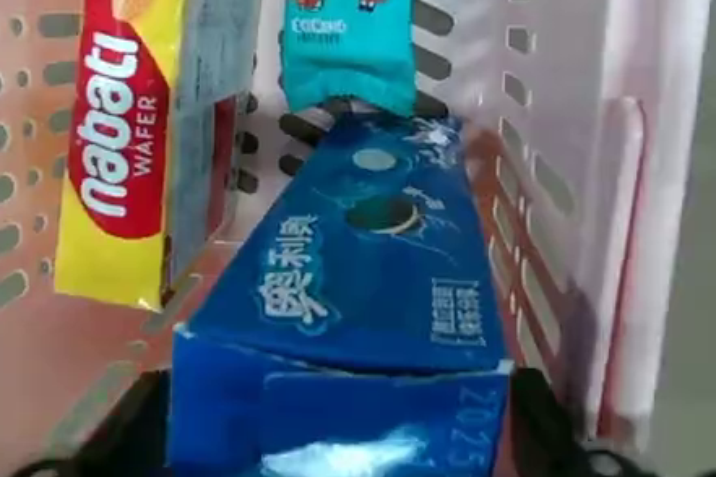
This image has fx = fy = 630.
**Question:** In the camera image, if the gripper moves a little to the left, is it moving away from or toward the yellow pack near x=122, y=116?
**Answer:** Toward.

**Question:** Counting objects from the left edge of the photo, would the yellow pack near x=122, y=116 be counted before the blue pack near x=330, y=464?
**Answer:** Yes.

